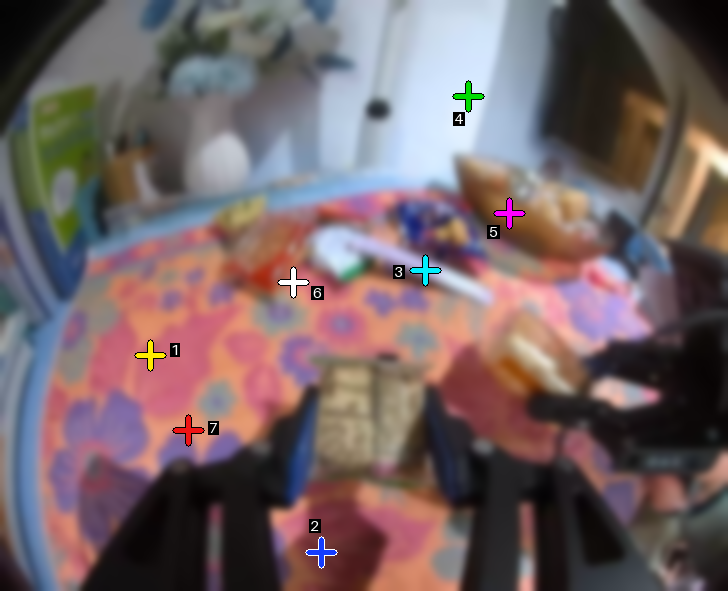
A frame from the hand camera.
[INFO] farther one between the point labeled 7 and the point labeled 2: The point labeled 7
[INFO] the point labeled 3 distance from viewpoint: 24.3 cm
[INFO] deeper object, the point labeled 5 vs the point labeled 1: The point labeled 5
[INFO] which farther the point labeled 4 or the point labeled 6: The point labeled 4
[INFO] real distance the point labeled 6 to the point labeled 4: 50.8 cm
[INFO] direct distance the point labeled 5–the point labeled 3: 15.6 cm
